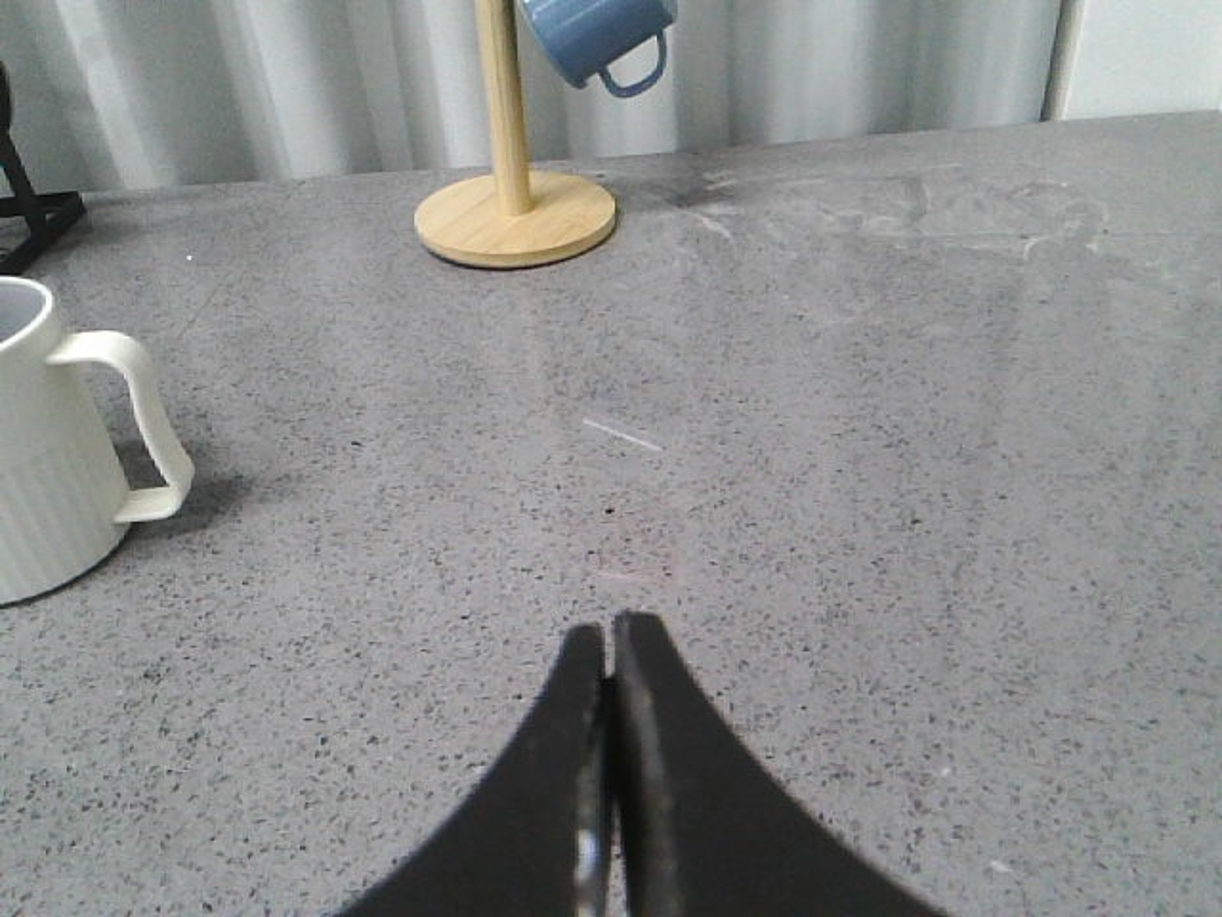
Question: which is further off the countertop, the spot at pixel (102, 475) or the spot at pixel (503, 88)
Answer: the spot at pixel (503, 88)

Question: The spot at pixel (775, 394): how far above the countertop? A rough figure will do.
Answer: approximately 0.00 m

